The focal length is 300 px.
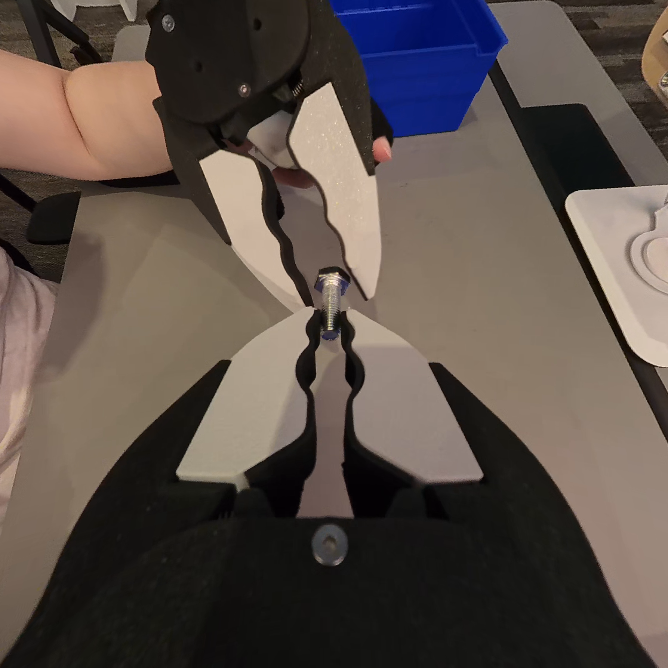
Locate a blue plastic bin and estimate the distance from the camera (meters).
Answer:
[420,54], 0.315 meters

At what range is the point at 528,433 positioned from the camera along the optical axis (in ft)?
0.907

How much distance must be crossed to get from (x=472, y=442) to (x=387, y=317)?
0.251 metres

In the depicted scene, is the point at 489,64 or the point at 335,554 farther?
the point at 489,64

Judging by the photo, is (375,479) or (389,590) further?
(375,479)

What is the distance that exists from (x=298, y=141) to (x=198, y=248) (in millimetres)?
254

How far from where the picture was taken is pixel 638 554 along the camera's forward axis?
0.243m

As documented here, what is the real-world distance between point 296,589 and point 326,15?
18.1cm

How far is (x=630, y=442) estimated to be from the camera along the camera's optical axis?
0.274 metres

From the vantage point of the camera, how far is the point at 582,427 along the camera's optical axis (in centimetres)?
27.8

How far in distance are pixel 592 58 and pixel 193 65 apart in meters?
0.668

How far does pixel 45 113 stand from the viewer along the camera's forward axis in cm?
28.9

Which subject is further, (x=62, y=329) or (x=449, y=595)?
(x=62, y=329)

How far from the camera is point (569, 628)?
0.041m

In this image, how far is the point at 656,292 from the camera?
32.7 centimetres

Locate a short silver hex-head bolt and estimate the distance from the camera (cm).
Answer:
(330,302), 14.6 cm

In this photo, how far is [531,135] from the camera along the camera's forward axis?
417 mm

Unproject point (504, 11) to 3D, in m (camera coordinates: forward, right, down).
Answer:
(0.528, 0.295, -0.558)

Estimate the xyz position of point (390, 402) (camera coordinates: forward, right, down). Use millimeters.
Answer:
(80, 15, 18)
